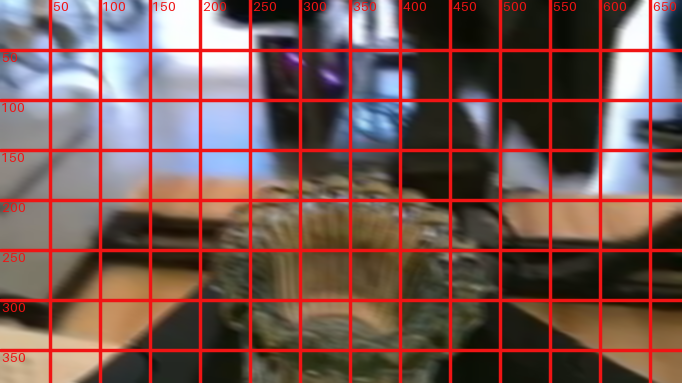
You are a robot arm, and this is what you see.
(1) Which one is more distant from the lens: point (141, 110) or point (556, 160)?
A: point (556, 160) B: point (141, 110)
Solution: B
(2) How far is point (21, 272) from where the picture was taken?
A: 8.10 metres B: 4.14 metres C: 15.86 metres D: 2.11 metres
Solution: D
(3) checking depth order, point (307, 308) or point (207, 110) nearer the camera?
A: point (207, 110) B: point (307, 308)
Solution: B
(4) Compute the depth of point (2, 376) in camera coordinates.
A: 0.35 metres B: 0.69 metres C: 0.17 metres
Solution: A
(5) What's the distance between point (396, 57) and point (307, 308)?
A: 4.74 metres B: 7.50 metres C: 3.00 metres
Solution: C
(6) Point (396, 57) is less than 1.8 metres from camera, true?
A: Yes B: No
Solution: B
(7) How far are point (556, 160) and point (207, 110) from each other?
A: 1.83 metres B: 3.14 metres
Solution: B
